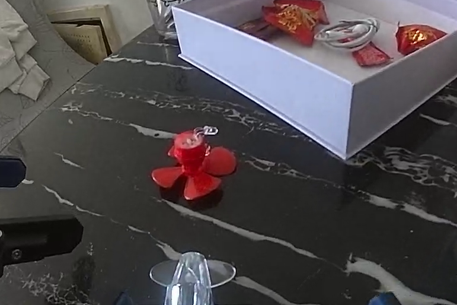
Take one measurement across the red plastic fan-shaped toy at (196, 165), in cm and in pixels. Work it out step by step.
Actual size: about 3.9 cm
Edges: (173, 143), (218, 187)
Size in pixels = sqrt((218 - 173)^2 + (187 - 143)^2) = 63 px
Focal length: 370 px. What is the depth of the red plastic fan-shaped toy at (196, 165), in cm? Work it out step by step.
Distance from the camera = focal length * actual size / size in pixels = 370 * 3.9 / 63 = 22.9 cm
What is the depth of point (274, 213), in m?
0.214
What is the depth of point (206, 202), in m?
0.225
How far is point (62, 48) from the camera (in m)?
0.849
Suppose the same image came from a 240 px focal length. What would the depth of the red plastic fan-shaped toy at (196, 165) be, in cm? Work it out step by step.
Distance from the camera = focal length * actual size / size in pixels = 240 * 3.9 / 63 = 14.9 cm
